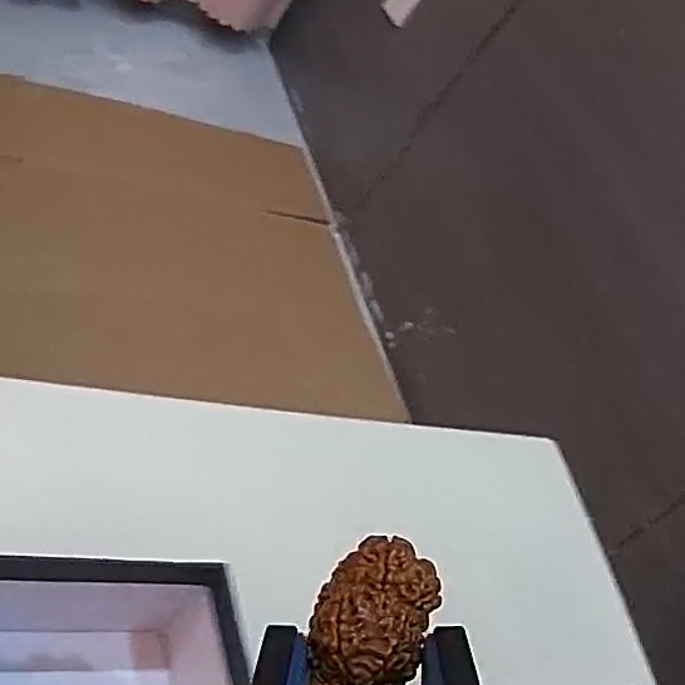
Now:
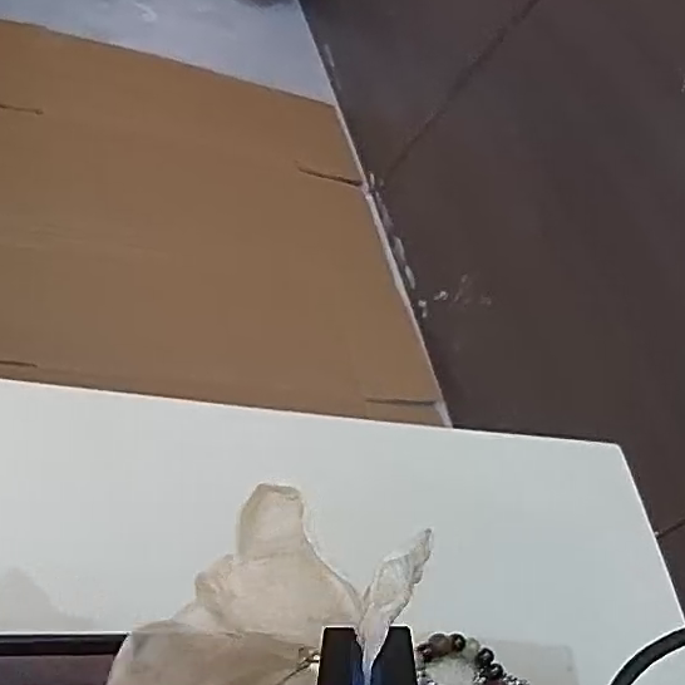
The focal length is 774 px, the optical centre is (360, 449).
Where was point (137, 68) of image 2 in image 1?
[111, 116]
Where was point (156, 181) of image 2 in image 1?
[130, 224]
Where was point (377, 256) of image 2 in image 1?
[344, 292]
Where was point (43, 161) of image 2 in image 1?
[22, 206]
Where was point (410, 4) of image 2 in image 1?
[372, 47]
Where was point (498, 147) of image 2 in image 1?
[456, 181]
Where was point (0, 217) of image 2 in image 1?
out of view
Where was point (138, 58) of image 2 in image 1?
[112, 107]
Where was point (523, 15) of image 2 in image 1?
[477, 53]
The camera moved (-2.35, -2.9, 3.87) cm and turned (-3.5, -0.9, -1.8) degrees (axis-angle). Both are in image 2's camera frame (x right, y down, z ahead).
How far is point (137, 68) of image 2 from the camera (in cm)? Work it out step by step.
Same point in image 1: (111, 116)
Lens distortion: too large to triangulate
Depth by eye ≈ 113.2 cm
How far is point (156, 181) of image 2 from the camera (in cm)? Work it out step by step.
Same point in image 1: (130, 224)
Lens distortion: too large to triangulate
Depth by eye ≈ 102.3 cm
